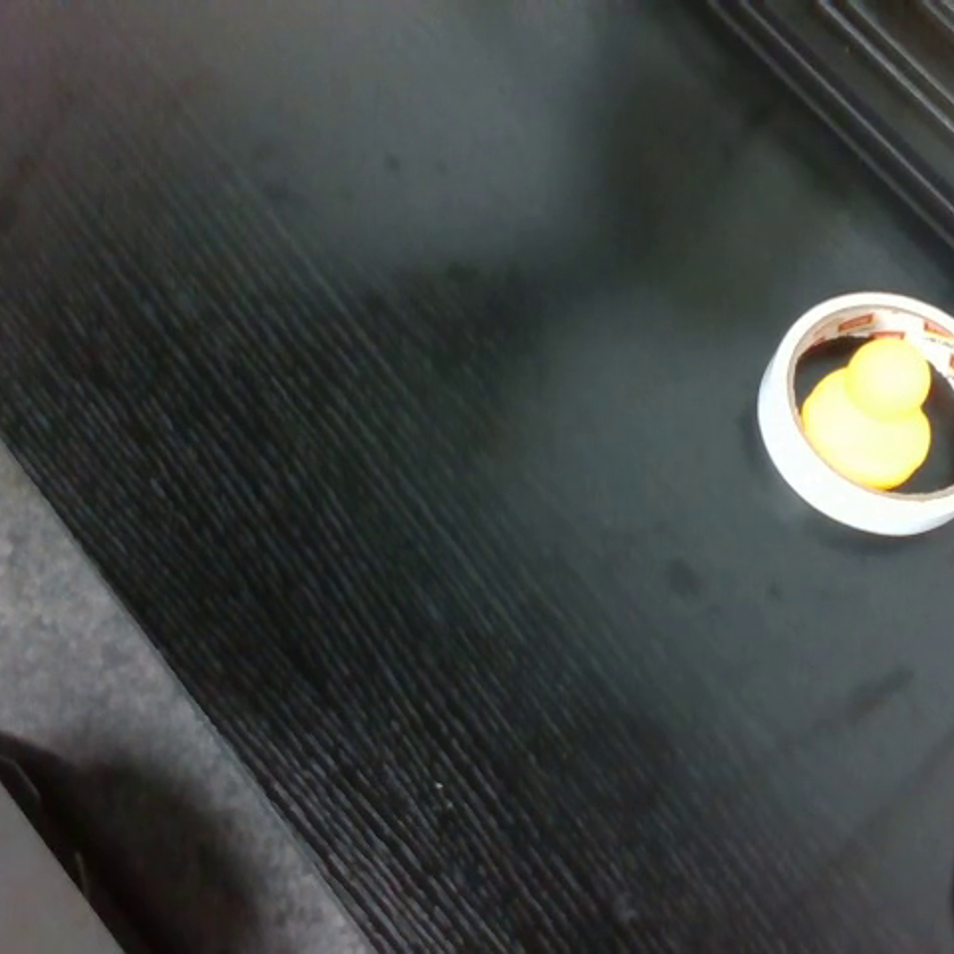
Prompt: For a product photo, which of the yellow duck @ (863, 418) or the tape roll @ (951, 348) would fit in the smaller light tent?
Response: the yellow duck

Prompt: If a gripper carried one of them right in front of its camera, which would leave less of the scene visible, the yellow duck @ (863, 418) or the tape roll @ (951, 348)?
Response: the tape roll

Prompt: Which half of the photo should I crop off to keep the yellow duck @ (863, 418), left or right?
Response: left

